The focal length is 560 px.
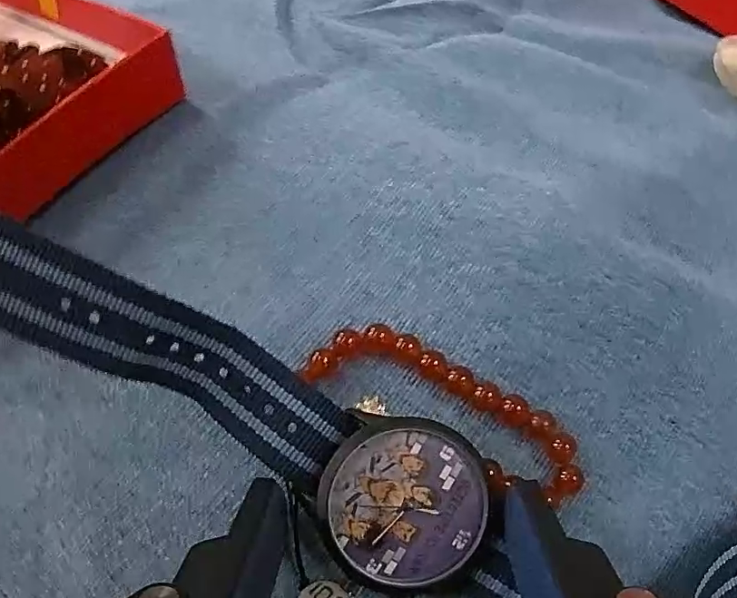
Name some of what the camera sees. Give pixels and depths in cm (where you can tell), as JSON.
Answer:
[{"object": "red bead bracelet", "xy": [447, 376]}, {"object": "tray", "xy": [38, 175], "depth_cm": 15.8}, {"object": "watch", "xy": [407, 507], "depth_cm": 11.0}]

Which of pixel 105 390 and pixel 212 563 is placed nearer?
pixel 212 563

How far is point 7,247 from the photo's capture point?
0.089 metres

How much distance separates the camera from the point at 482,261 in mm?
152

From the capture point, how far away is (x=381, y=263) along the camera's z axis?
0.153 metres

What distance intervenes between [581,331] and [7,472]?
15.8cm

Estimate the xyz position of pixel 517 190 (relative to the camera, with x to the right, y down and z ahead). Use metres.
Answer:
(0.046, -0.034, 0.166)

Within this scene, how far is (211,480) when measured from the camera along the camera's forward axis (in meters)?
0.122

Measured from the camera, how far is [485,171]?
0.560 feet

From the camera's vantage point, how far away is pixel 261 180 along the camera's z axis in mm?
172

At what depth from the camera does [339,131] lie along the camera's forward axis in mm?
185

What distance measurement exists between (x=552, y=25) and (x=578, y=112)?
0.248ft

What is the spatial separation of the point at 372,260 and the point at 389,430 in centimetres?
5.3

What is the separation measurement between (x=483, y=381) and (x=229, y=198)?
9.5cm

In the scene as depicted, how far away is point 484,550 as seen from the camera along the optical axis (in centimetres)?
10.8

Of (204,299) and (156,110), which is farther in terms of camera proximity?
(156,110)

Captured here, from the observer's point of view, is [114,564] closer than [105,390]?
Yes

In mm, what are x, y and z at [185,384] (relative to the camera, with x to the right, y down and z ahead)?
(-39, 18, 114)
